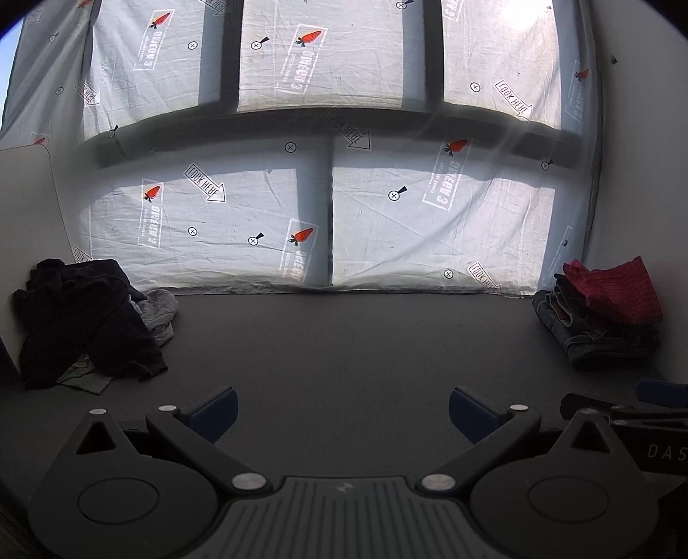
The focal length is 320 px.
Could you estimate how far the surface at <535, 221> is from the camera, in millimeters? Digits only.
=> 813
Could you estimate how far the surface at <380, 103> is from the camera, in millimeters? Digits only.
=> 672
Could you estimate how far the surface at <216, 283> is from the camera, in millimeters? Digits only.
=> 908
Could you estimate how far the surface at <325, 106> is from the camera, in millimeters? Digits only.
=> 675
Could you estimate how far the surface at <501, 154> is from the camera, in millimeters? Digits only.
=> 717
Could you estimate how far the surface at <485, 218> is from the camera, in millimeters? Digits only.
=> 821
the depth at the surface at <126, 301>, in millimeters? Digits only.
=> 622
